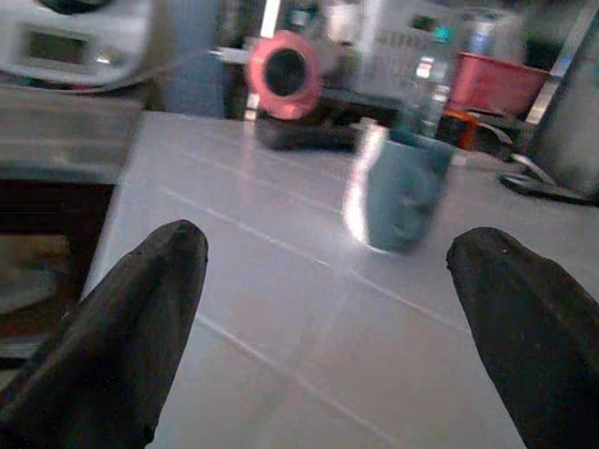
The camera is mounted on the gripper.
**Which object has the greater depth, pixel (x=384, y=384) or the mug @ (x=397, y=191)? Tell me briefly.**
For pixel (x=384, y=384) versus the mug @ (x=397, y=191), the deeper object is the mug @ (x=397, y=191).

**In this picture, how far from the camera is pixel (x=86, y=45)? Tell me briefly.**
Pixel (x=86, y=45) has a depth from the camera of 0.668 m.

**Which is nearer in depth, pixel (x=528, y=100) or pixel (x=254, y=101)? Tell me briefly.**
Between pixel (x=528, y=100) and pixel (x=254, y=101), the one that comes first in depth is pixel (x=254, y=101).

**Estimate how far from the lens pixel (x=344, y=353) is. Tell me briefly.**
The camera sees pixel (x=344, y=353) at a depth of 0.197 m.

**How far into the scene is pixel (x=504, y=91), counting from the camera? Tell me briefly.**
In camera coordinates, pixel (x=504, y=91) has a depth of 0.855 m.

**Find the real distance, not the image one, between pixel (x=86, y=45) and the mug @ (x=397, y=191). Tell me briefly.**
The mug @ (x=397, y=191) lies at a distance from pixel (x=86, y=45) of about 0.664 m.

